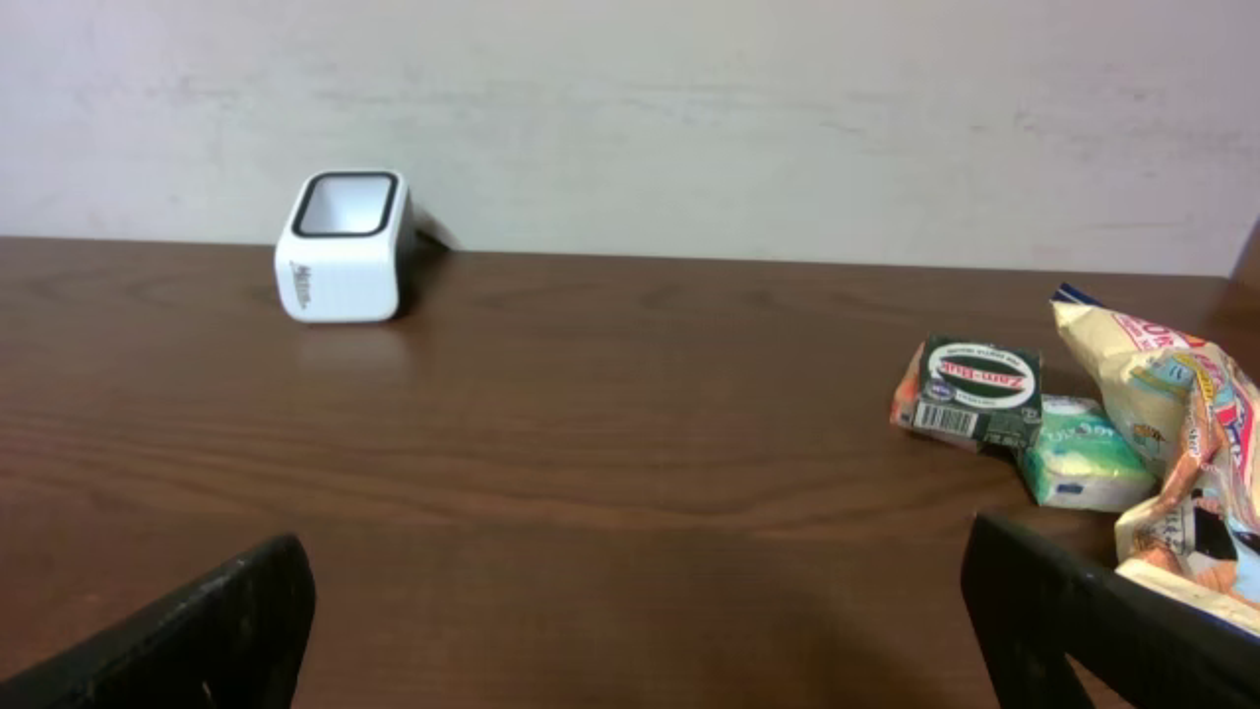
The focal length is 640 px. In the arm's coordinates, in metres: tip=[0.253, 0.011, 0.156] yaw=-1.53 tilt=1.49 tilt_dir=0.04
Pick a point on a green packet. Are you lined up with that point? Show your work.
Green packet: pixel (1083, 469)
Spot straight below the gripper: below the picture
Gap right in the picture ≈ 0.242 m
Gap up in the picture ≈ 0.195 m
Picture right, in the arm's axes = (cos(yaw), sin(yaw)) = (cos(-1.53), sin(-1.53)) = (0.041, -0.999)
Picture up, in the arm's axes = (-sin(yaw), cos(yaw)) = (0.999, 0.041)
Move = gap right · picture right + gap up · picture up = 0.242 · (0.041, -0.999) + 0.195 · (0.999, 0.041) = (0.205, -0.234) m
New position = tip + move = (0.253, 0.011) + (0.205, -0.234) = (0.458, -0.223) m
Distance to move = √(0.205² + (-0.234)²) = 0.311 m
Lined up (within 0.02 m)? 0.311 ≥ 0.02, so no
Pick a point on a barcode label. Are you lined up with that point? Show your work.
Barcode label: pixel (942, 420)
Spot straight below the gripper: below the picture
Gap right in the picture ≈ 0.186 m
Gap up in the picture ≈ 0.239 m
Picture right, in the arm's axes = (cos(yaw), sin(yaw)) = (cos(-1.53), sin(-1.53)) = (0.041, -0.999)
Picture up, in the arm's axes = (-sin(yaw), cos(yaw)) = (0.999, 0.041)
Move = gap right · picture right + gap up · picture up = 0.186 · (0.041, -0.999) + 0.239 · (0.999, 0.041) = (0.246, -0.176) m
New position = tip + move = (0.253, 0.011) + (0.246, -0.176) = (0.499, -0.165) m
Distance to move = √(0.246² + (-0.176)²) = 0.302 m
Lined up (within 0.02 m)? 0.302 ≥ 0.02, so no
